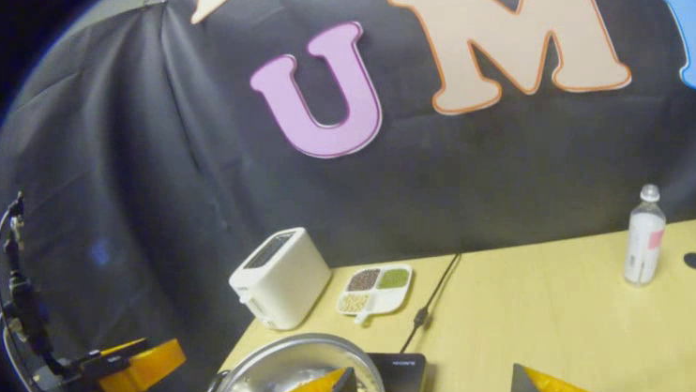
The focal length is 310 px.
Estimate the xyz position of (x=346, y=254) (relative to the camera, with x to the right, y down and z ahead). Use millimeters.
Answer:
(-6, 163, 734)

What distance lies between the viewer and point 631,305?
0.280 meters

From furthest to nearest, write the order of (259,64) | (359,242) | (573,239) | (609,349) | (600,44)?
(359,242) > (259,64) > (573,239) > (600,44) > (609,349)

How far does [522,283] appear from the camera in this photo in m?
0.454

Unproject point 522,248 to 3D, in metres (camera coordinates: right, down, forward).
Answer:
(0.368, 0.119, 0.552)

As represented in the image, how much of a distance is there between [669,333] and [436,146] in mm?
542

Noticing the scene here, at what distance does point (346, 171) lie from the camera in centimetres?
63.1

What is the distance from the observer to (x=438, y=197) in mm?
583

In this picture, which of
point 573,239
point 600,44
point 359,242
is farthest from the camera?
point 359,242

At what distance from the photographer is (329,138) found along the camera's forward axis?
1.998ft

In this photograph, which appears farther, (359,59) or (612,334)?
(359,59)

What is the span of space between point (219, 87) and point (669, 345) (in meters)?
1.026

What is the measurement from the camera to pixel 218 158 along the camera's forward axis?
730 mm

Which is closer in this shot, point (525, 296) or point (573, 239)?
point (525, 296)

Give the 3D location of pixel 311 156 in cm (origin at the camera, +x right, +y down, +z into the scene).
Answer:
(-8.0, -9.7, 64.3)

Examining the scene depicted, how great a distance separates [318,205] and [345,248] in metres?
0.140

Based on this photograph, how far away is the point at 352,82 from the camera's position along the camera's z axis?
1.780 feet

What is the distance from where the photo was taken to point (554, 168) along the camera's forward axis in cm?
45.6

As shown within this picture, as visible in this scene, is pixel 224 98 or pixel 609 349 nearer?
pixel 609 349

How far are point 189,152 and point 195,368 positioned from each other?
0.778 meters

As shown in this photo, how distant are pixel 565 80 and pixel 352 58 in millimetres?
378

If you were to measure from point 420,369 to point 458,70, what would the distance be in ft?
1.753

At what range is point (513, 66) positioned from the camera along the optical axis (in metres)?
0.407
